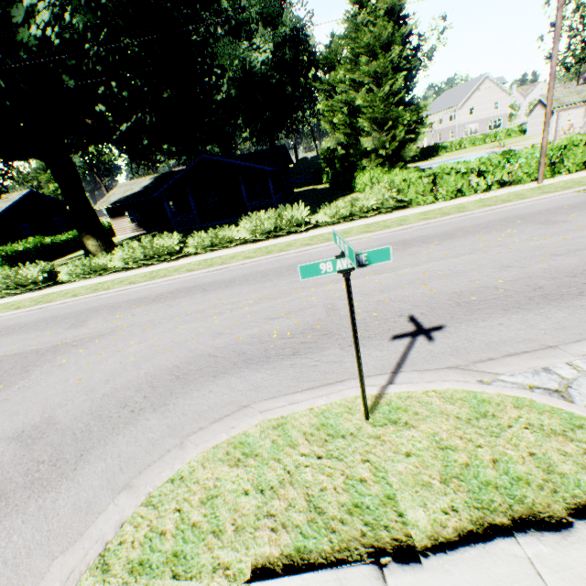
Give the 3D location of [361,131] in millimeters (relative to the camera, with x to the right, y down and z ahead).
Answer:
(6566, -15556, 28203)

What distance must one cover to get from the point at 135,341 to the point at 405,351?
21.7 ft

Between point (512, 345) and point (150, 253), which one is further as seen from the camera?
point (150, 253)

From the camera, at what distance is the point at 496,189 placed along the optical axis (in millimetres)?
15438

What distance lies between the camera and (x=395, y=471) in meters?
3.20

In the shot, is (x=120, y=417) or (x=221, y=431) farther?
(x=120, y=417)

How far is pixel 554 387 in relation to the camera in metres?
3.83

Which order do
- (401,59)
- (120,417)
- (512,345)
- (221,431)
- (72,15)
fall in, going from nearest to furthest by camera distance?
(221,431) < (512,345) < (120,417) < (72,15) < (401,59)

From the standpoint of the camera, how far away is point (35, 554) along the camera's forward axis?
3.25 metres

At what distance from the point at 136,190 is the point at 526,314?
3730cm

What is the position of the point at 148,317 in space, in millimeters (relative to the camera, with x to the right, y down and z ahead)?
(-4507, 758, 9156)

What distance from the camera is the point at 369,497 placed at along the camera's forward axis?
3010 millimetres

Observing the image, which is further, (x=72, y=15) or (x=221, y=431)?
(x=72, y=15)

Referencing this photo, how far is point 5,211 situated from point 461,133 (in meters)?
75.3

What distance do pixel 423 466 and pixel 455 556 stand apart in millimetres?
796

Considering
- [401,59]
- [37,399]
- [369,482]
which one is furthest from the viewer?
[401,59]

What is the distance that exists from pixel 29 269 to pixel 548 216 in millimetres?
23801

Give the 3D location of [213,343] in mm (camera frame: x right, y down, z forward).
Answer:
(-1827, 1172, 6758)

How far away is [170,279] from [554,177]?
20.0 metres

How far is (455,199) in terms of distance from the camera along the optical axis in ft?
50.6

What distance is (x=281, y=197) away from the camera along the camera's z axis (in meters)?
29.7

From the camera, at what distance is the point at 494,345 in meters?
4.80

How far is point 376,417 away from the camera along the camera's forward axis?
3883 mm
